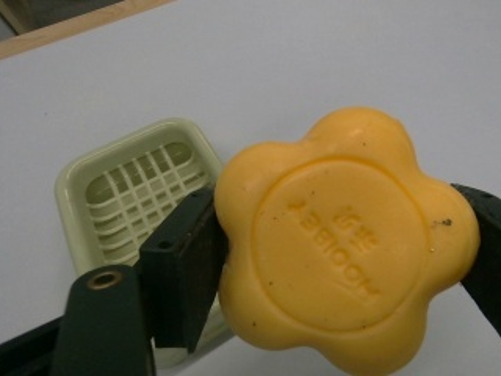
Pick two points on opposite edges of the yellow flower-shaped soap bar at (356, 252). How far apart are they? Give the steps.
Physical size ≈ 5.3 cm
Edge pixels: (226, 169), (429, 299)
Size in pixels = √((429 − 226)² + (299 − 169)²) = 241 px
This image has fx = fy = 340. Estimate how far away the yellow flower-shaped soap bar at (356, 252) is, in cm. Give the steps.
Distance = focal length × physical size ÷ size in pixels = 340 × 5.3 ÷ 241 = 7.5 cm
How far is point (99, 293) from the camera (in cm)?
6.2
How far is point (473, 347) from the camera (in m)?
0.17
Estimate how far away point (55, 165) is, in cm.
23.2
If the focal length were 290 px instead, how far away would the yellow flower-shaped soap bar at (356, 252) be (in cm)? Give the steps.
Distance = focal length × physical size ÷ size in pixels = 290 × 5.3 ÷ 241 = 6.4 cm
